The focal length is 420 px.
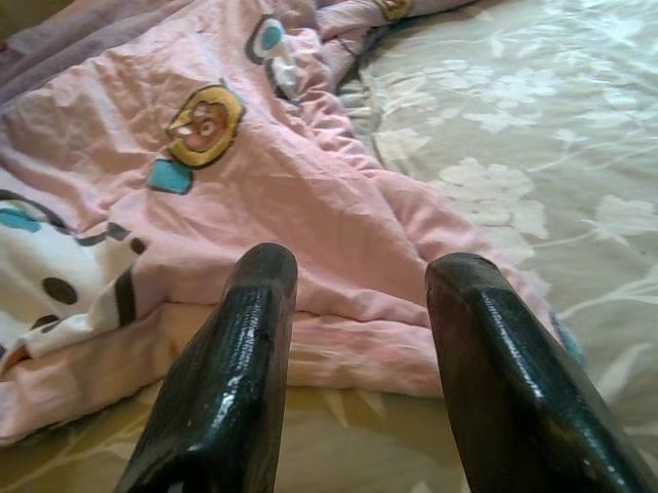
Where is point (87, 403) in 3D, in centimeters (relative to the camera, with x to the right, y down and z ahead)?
(-14.2, 9.2, 23.9)

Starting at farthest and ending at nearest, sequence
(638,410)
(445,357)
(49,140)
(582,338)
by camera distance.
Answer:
(49,140) → (582,338) → (638,410) → (445,357)

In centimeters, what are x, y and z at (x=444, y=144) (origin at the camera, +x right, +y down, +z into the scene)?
(10.6, -9.5, 37.7)

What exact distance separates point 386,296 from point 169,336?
136 mm

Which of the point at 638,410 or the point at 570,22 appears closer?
the point at 638,410

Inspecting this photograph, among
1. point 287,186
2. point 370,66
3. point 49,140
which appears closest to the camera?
point 287,186

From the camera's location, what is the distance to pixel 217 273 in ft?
0.820

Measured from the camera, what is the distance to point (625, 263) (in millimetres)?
271

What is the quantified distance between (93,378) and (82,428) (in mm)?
33

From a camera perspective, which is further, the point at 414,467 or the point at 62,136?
the point at 62,136

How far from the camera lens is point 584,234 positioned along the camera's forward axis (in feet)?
0.954

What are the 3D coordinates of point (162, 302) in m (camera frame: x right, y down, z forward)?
(-0.102, 0.034, 0.249)

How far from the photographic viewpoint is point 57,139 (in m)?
0.355

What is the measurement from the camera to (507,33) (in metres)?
0.494

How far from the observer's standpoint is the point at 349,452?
225 mm

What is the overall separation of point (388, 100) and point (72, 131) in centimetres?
30.4

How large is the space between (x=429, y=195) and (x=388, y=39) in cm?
32.3

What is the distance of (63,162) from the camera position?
34.9cm

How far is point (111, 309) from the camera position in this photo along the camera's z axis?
9.59 inches

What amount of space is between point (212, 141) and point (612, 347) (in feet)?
1.022

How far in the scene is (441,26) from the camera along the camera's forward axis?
528 millimetres

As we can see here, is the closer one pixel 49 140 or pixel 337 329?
pixel 337 329

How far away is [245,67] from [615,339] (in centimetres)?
38.2
